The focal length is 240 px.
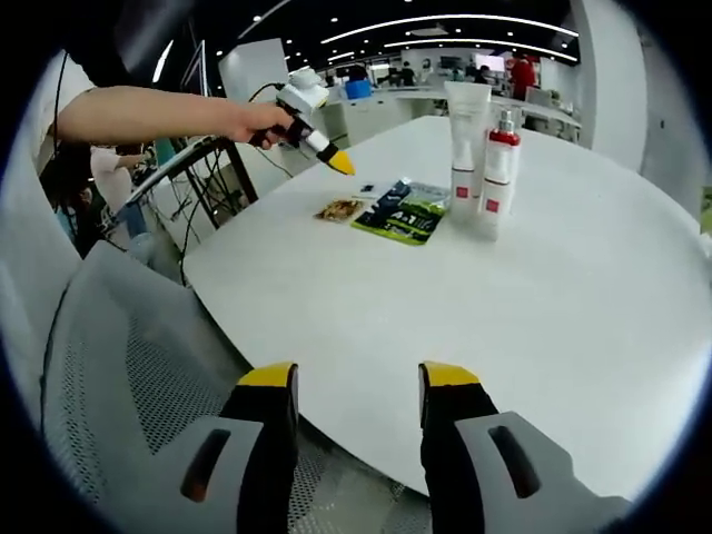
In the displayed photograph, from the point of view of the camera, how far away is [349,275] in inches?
10.47

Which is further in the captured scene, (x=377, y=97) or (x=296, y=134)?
(x=377, y=97)

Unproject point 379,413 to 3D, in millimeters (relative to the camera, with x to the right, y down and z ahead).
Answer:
(17, 115, 152)

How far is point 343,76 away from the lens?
3845 millimetres

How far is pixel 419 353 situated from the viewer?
0.183 metres

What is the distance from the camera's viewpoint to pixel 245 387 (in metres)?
0.081

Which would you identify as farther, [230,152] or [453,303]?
[230,152]

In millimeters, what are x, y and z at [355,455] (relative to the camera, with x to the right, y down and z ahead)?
(-2, 141, 129)

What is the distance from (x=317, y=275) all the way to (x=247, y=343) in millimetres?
113

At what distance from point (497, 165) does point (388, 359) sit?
22.0cm

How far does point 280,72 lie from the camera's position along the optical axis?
10.596 feet

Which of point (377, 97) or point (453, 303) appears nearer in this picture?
point (453, 303)

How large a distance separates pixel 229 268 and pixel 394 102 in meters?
2.660

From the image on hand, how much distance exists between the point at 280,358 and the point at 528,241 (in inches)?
12.67

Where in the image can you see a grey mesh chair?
(122,367)

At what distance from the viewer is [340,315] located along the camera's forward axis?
0.228m

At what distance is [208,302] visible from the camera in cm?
27.7

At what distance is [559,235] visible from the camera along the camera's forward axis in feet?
0.798
